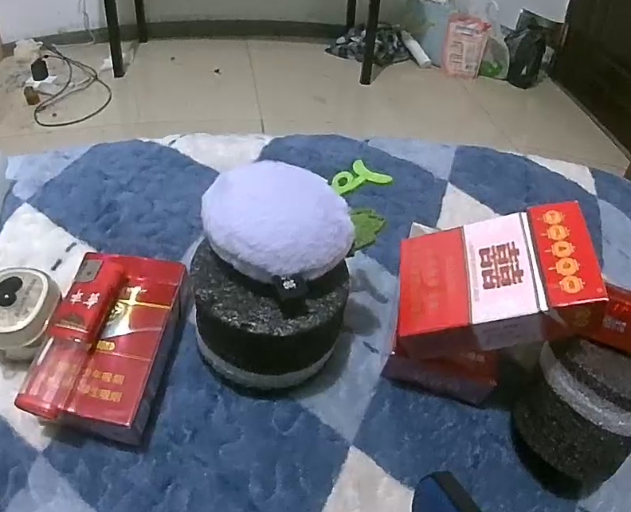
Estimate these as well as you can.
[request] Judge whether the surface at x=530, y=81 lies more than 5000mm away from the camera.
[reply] no
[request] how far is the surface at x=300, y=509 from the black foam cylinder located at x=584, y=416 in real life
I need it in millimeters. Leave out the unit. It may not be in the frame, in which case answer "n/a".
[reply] 132
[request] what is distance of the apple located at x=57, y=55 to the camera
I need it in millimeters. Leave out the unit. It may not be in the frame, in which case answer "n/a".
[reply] n/a
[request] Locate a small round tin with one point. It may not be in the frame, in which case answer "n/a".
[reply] x=14, y=313
